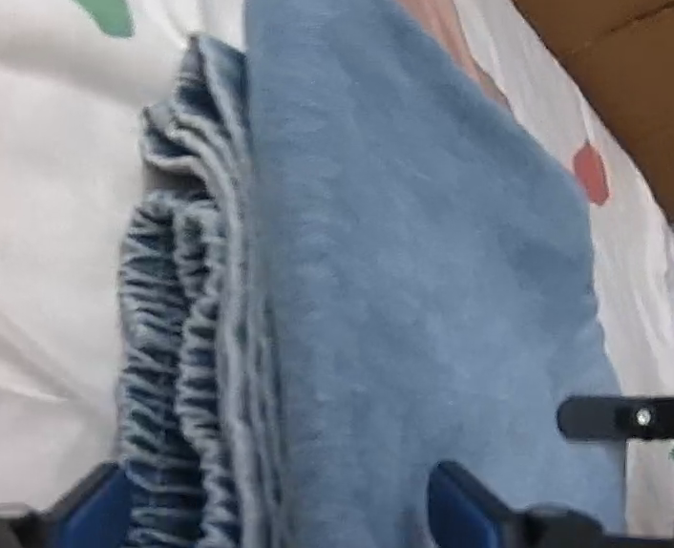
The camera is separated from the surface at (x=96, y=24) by 21 cm.
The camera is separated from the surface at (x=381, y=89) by 19 cm.
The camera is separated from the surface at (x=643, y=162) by 65 cm.
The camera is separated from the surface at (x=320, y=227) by 15 cm.
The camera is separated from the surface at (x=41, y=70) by 19 cm.
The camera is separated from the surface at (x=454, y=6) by 44 cm.
